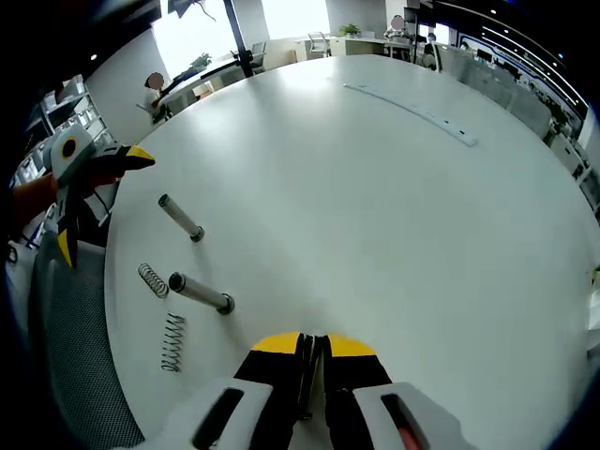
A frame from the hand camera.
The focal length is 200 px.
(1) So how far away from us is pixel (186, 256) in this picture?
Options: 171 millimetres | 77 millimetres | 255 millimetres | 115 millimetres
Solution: 171 millimetres
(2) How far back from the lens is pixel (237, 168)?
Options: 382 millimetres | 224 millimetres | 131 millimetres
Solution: 224 millimetres
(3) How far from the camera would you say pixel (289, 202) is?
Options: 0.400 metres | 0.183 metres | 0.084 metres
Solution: 0.183 metres
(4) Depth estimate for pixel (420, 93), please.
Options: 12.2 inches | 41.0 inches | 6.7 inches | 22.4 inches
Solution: 12.2 inches
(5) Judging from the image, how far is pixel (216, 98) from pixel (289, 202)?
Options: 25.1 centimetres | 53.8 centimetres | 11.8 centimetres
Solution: 53.8 centimetres
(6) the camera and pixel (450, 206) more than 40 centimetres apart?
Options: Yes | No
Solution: No
